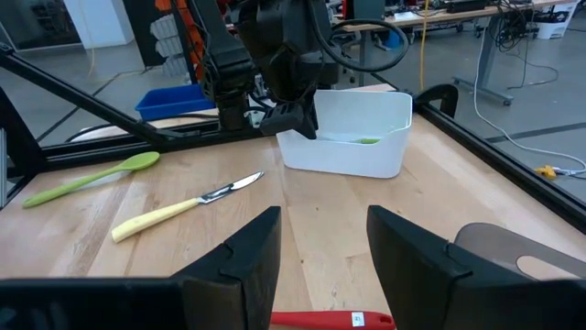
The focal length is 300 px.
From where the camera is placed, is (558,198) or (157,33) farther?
(157,33)

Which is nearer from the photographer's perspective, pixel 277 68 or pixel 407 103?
pixel 277 68

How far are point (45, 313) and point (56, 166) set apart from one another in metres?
0.63

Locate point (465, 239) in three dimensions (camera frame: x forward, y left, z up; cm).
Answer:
(23.1, -13.4, -5.7)

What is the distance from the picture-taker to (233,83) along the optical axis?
1.625 feet

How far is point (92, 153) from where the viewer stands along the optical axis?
1.736ft

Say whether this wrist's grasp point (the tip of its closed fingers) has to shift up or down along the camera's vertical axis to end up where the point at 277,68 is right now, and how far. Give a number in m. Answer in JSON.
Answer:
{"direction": "up", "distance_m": 0.144}

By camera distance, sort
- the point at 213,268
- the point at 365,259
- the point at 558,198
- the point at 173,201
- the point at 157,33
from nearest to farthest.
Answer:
the point at 213,268
the point at 365,259
the point at 558,198
the point at 173,201
the point at 157,33

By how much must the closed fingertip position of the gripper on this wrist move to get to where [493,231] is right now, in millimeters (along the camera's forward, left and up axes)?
(119, -143, -32)

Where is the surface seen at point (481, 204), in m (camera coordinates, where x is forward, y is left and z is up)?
(0.365, -0.230, -0.047)

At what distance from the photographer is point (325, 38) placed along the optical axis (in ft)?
1.09

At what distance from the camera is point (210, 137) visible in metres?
0.55

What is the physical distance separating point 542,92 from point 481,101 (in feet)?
1.94

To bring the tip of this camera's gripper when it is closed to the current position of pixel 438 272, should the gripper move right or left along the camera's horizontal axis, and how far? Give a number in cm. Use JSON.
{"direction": "right", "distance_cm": 2.0}

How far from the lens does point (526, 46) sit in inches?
140.11

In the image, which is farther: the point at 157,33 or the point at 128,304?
the point at 157,33

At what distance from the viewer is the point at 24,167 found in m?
0.51

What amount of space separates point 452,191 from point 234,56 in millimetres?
382

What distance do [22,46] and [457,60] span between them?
6443 mm

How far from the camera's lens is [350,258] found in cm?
31.5

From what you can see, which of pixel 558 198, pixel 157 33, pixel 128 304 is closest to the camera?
pixel 128 304

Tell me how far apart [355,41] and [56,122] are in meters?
3.00

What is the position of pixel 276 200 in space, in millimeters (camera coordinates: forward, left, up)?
(407, 26, -46)

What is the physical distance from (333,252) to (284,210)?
0.09 metres

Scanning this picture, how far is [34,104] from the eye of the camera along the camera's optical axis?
326.9cm

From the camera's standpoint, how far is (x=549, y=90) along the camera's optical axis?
8.866ft

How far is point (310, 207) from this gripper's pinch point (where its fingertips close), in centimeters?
28.1
